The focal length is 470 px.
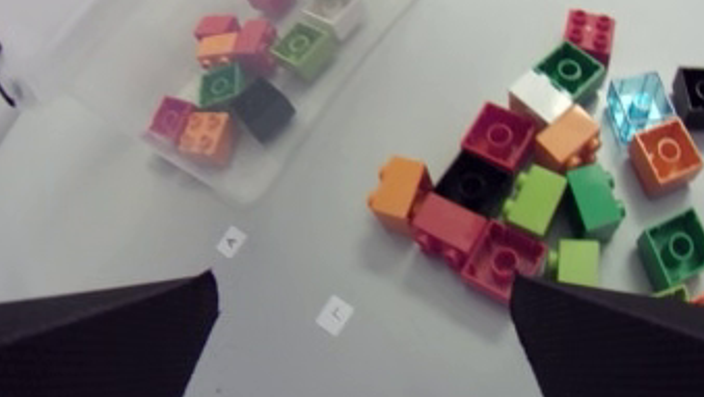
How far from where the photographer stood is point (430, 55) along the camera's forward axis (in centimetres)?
30.2

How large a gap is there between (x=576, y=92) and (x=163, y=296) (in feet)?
0.805

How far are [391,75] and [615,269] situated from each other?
0.185m

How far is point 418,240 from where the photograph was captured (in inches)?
8.86

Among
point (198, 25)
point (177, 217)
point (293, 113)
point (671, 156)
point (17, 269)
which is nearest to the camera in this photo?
point (198, 25)

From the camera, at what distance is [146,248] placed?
1.013ft

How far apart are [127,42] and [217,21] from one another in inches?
1.76

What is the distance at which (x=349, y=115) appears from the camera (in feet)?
0.986

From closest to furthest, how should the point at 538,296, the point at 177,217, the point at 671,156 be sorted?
1. the point at 538,296
2. the point at 671,156
3. the point at 177,217

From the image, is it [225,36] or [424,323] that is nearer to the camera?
[225,36]

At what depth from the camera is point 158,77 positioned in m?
0.185

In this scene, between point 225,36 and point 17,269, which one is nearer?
point 225,36

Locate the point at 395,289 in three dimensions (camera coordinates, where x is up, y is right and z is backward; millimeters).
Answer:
(-49, 23, -247)

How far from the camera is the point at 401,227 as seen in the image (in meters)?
0.242

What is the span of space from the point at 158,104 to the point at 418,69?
17.3cm

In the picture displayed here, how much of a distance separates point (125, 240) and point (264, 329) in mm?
137

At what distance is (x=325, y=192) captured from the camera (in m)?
0.284

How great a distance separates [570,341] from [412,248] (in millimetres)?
172

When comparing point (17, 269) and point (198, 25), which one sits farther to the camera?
point (17, 269)

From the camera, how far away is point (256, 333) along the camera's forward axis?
260 mm

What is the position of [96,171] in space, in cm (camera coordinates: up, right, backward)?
(2.0, -21.8, -35.9)

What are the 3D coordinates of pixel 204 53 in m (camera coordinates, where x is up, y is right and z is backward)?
(0.064, -0.066, -0.196)

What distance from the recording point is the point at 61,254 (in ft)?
1.099
